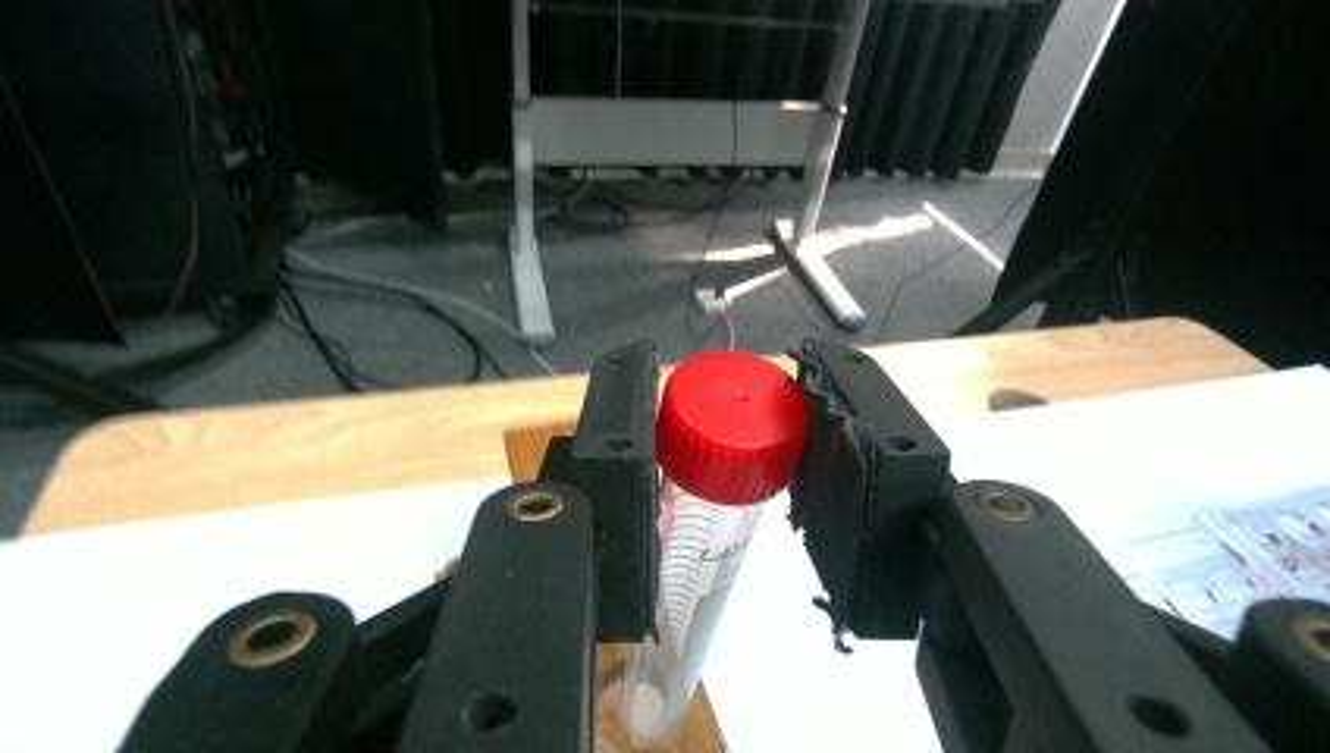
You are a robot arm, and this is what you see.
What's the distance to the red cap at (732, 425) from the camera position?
8.5 cm.
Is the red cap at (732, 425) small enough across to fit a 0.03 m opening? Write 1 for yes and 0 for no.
1
